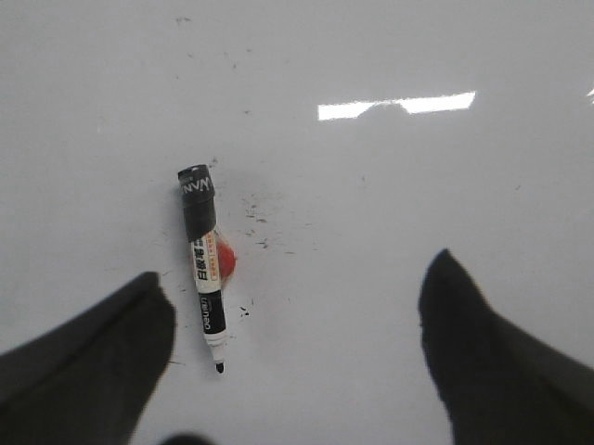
Report the depth value at the surface at (520,104). (Unit: m)
Roughly 0.303 m from the viewpoint.
distance the surface at (200,358) and the surface at (187,93)
(Unit: m)
Roughly 0.186 m.
Can you tell how far the surface at (569,180) is from the camera, in m?
Somewhere near 0.310 m.
